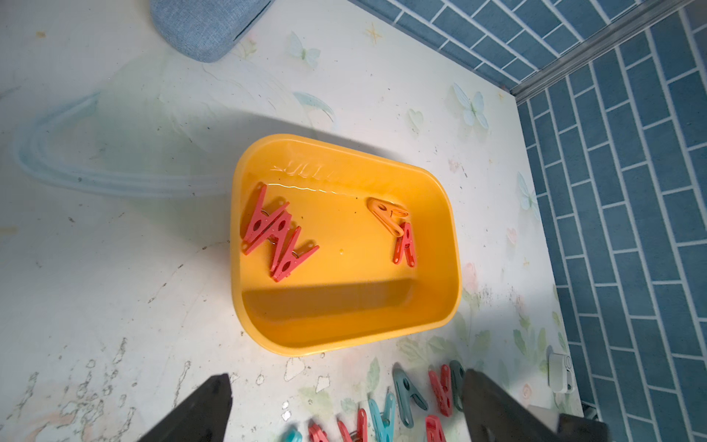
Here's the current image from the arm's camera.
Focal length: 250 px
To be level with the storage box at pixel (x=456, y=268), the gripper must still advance 17.9 centimeters.
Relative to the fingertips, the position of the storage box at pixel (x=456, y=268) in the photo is higher.
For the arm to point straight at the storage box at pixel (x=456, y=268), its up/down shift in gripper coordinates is 7.6 centimeters down.
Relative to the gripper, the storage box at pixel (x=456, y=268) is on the right.
